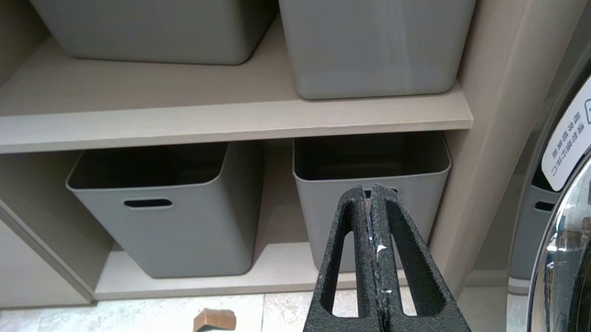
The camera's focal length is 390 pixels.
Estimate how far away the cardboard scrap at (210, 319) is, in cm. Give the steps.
Real size ≈ 8.7 cm
Endpoints: (193, 322), (235, 317)
Apparent size = √((235 - 193)² + (322 - 317)²) = 42 px
Depth = focal length · real size / apparent size = 390 · 8.7 / 42 = 80.8 cm
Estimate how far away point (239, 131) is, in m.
0.525
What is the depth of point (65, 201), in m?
0.734
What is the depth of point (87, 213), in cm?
80.1
